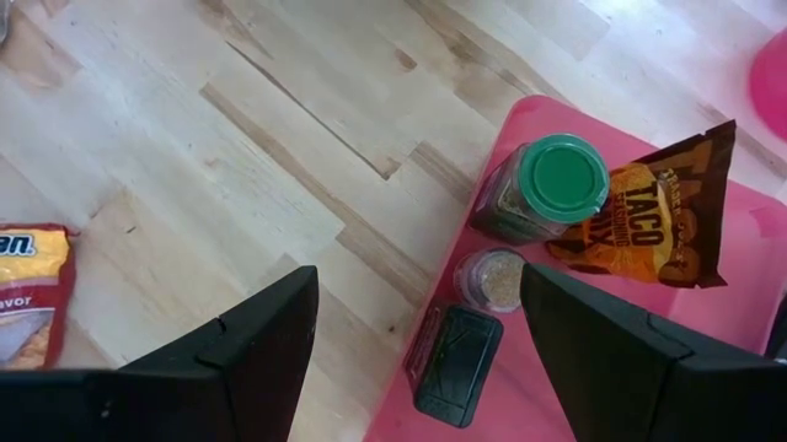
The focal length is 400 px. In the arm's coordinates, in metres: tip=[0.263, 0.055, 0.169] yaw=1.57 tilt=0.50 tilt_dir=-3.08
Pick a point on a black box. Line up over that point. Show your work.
Black box: at (454, 361)
Spot straight below the gripper: (414, 280)
Gap right in the image: about 0.018 m
Gap up in the image: about -0.040 m
Image right, in the arm's axes = (cos(yaw), sin(yaw)) = (cos(1.57), sin(1.57)) = (0.001, 1.000)
Image up, in the arm's axes = (-sin(yaw), cos(yaw)) = (-1.000, 0.001)
Move = gap right * image right + gap up * image up = 0.018 * (0.001, 1.000) + (-0.040) * (-1.000, 0.001) = (0.040, 0.018) m
Goal = tip + move = (0.263, 0.055) + (0.040, 0.018) = (0.303, 0.073) m
Length of the move = sqrt(0.040^2 + 0.018^2) = 0.044 m
Lined up already (within 0.02 m)? 0.044 >= 0.02, so no
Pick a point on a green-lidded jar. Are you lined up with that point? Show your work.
Green-lidded jar: at (549, 184)
Spot straight below the gripper: (414, 280)
Gap right in the image: about 0.061 m
Gap up in the image: about 0.045 m
Image right, in the arm's axes = (cos(yaw), sin(yaw)) = (cos(1.57), sin(1.57)) = (0.001, 1.000)
Image up, in the arm's axes = (-sin(yaw), cos(yaw)) = (-1.000, 0.001)
Move = gap right * image right + gap up * image up = 0.061 * (0.001, 1.000) + 0.045 * (-1.000, 0.001) = (-0.045, 0.061) m
Goal = tip + move = (0.263, 0.055) + (-0.045, 0.061) = (0.218, 0.116) m
Length of the move = sqrt((-0.045)^2 + 0.061^2) = 0.076 m
Lined up (within 0.02 m)? 0.076 >= 0.02, so no
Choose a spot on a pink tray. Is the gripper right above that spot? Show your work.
Pink tray: at (531, 381)
Spot straight below the gripper: (414, 280)
Gap right in the image: about 0.082 m
Gap up in the image: about -0.070 m
Image right, in the arm's axes = (cos(yaw), sin(yaw)) = (cos(1.57), sin(1.57)) = (0.001, 1.000)
Image up, in the arm's axes = (-sin(yaw), cos(yaw)) = (-1.000, 0.001)
Move = gap right * image right + gap up * image up = 0.082 * (0.001, 1.000) + (-0.070) * (-1.000, 0.001) = (0.070, 0.082) m
Goal = tip + move = (0.263, 0.055) + (0.070, 0.082) = (0.333, 0.137) m
Length of the move = sqrt(0.070^2 + 0.082^2) = 0.108 m
Lined up (within 0.02 m)? 0.108 >= 0.02, so no
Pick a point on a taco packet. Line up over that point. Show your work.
Taco packet: at (659, 221)
Spot straight below the gripper: (414, 280)
Gap right in the image: about 0.128 m
Gap up in the image: about 0.032 m
Image right, in the arm's axes = (cos(yaw), sin(yaw)) = (cos(1.57), sin(1.57)) = (0.001, 1.000)
Image up, in the arm's axes = (-sin(yaw), cos(yaw)) = (-1.000, 0.001)
Move = gap right * image right + gap up * image up = 0.128 * (0.001, 1.000) + 0.032 * (-1.000, 0.001) = (-0.032, 0.128) m
Goal = tip + move = (0.263, 0.055) + (-0.032, 0.128) = (0.231, 0.183) m
Length of the move = sqrt((-0.032)^2 + 0.128^2) = 0.132 m
Lined up already (within 0.02 m)? 0.132 >= 0.02, so no
